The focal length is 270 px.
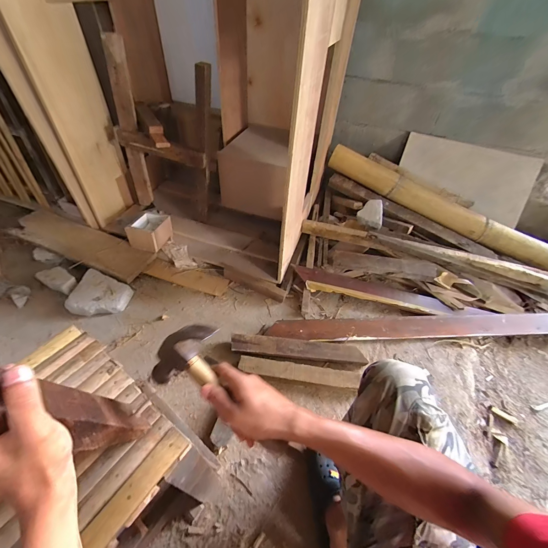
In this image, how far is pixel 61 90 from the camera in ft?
3.249

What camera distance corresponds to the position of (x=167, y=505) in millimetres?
623

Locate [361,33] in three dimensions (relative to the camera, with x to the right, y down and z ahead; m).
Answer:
(0.376, -1.029, 1.168)

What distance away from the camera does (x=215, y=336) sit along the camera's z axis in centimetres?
104.2

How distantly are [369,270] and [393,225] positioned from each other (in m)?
0.338

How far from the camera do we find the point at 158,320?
1.067 m

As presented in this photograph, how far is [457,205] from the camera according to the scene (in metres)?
1.327

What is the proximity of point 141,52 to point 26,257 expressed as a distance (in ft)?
3.598

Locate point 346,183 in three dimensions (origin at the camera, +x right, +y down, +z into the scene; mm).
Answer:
(378, -471, 1420)

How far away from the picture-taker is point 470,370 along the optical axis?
1.010 metres

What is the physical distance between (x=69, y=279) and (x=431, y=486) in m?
1.330

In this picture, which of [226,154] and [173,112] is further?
[173,112]

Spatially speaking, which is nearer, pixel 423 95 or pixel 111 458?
pixel 111 458

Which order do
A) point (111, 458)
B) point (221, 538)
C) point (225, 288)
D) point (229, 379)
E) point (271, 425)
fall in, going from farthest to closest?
1. point (225, 288)
2. point (221, 538)
3. point (111, 458)
4. point (229, 379)
5. point (271, 425)

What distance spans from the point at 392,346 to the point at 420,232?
64.5 centimetres

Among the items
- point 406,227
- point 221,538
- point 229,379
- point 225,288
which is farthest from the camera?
point 406,227

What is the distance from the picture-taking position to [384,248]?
1.229m

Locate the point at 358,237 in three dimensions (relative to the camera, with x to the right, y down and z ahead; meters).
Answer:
(0.387, -0.169, 1.251)

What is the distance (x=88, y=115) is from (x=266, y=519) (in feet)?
5.002

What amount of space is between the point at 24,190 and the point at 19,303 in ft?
2.174

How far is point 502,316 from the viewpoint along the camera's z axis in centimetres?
117.0

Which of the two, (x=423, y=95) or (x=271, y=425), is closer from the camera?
(x=271, y=425)

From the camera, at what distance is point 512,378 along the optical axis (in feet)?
3.400
